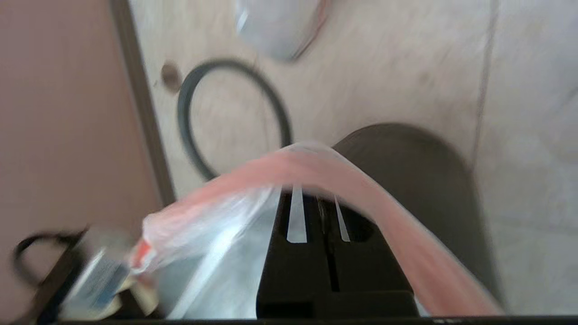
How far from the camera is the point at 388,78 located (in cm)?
36.0

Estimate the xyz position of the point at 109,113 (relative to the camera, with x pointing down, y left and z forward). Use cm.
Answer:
(-10.0, 36.7, 58.9)

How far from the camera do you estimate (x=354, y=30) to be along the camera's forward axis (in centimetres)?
36.1

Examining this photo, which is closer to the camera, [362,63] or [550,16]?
[550,16]

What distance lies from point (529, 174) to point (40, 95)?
723 millimetres

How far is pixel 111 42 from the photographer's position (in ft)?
1.892

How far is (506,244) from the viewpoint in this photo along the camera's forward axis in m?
0.352

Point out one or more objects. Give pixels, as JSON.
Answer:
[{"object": "bin", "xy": [406, 180]}, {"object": "grey ring", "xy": [189, 131]}]

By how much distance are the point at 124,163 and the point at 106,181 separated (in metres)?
0.051

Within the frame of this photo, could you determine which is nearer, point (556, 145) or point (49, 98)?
point (556, 145)

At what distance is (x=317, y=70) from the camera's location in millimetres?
408

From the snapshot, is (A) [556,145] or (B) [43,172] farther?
(B) [43,172]

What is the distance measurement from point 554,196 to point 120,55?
2.424 ft

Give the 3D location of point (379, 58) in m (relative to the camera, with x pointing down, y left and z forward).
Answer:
(-0.128, -0.110, 0.357)

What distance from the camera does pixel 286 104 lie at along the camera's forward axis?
454 millimetres

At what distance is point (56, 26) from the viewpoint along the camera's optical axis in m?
0.505

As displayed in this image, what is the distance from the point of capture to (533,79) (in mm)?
285

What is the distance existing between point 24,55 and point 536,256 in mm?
790
